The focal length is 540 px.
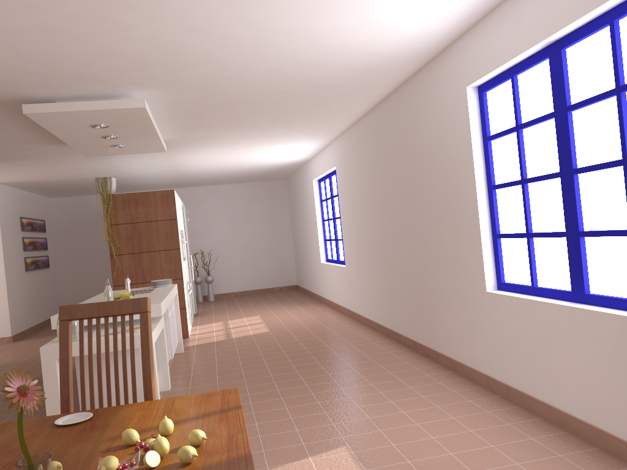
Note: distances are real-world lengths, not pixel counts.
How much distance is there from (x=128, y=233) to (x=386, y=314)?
353 cm

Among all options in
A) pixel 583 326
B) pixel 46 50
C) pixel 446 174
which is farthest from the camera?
pixel 446 174

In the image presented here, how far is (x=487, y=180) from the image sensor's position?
3.79m

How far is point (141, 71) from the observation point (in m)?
3.86

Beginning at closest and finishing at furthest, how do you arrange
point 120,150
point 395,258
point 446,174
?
point 446,174 < point 395,258 < point 120,150

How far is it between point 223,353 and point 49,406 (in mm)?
2489

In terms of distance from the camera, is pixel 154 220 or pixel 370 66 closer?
pixel 370 66

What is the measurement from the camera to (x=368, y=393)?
4069 mm

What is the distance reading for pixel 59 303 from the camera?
1119 centimetres

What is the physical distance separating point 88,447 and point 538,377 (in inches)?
106

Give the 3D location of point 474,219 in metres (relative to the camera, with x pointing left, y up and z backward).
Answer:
(-1.14, 0.11, -3.86)

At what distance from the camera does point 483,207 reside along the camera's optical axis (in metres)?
3.79

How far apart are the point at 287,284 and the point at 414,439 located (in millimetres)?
9243

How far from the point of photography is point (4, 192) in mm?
8753

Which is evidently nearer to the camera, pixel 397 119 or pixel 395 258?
pixel 397 119

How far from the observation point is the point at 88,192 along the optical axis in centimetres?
1096

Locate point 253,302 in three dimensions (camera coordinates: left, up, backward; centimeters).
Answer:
(117, -132, -1066)

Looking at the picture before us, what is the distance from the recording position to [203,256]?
11546 mm

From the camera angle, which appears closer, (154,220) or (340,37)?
(340,37)

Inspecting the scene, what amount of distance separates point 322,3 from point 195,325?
6.20 metres

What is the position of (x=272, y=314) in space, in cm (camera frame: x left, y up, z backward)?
(65, -127, -865)

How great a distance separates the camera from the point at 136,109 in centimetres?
433

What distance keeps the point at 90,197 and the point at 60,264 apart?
152cm
